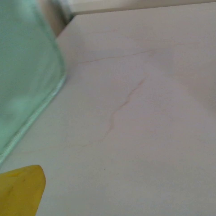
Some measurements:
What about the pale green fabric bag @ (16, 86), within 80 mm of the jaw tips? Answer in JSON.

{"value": false}

